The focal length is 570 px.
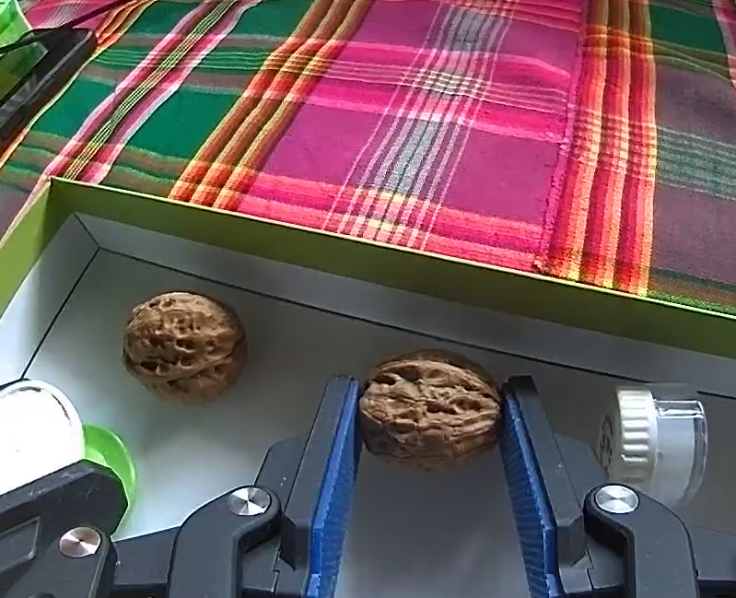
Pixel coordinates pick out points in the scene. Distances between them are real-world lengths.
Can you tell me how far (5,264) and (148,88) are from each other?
0.404ft

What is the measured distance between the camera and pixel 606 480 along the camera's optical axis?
85 mm

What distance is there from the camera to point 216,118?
0.689ft

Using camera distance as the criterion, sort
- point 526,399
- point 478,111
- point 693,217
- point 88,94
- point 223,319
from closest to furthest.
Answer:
point 526,399 → point 223,319 → point 693,217 → point 478,111 → point 88,94

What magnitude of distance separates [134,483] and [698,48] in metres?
0.267

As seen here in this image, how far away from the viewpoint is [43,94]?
0.239m

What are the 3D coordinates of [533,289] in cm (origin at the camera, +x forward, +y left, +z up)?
(11.3, -3.4, 0.2)

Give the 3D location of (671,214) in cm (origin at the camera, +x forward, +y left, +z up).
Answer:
(15.6, -9.4, 2.5)

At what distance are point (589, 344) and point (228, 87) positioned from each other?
0.581ft

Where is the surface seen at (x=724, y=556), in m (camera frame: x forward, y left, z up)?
(0.066, -0.051, -0.040)

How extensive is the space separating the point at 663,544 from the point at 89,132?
250mm

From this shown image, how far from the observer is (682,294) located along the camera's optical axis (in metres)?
0.142

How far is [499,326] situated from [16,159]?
23.0 cm

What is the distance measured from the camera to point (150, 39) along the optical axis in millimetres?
260

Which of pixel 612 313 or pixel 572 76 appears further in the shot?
pixel 572 76

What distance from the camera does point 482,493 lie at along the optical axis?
0.123m

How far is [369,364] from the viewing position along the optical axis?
0.470 ft

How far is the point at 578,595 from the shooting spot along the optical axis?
0.066m

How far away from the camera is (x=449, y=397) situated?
11.1 cm

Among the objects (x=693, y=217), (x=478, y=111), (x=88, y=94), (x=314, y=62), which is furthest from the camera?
(x=88, y=94)

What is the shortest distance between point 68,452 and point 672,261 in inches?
6.46

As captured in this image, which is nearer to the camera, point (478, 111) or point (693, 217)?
point (693, 217)

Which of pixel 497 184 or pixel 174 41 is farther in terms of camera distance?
pixel 174 41
